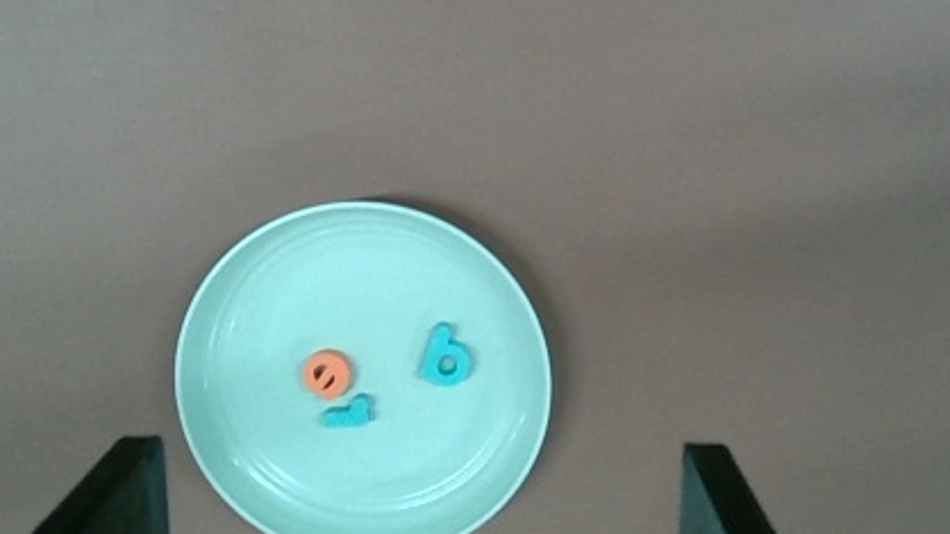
Prompt: I'm aiming for the plate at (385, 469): left or right from here?
Response: Left, no doubt.

Prompt: What's the approach-axis offset to the plate from the fingertips? (Unit: centimeters)
Response: 31.1 cm along the approach axis.

Prompt: In the wrist cam, what up/down offset separates the end effector's pointing axis from the plate? (Unit: centimeters)
Response: About 16.0 cm down.

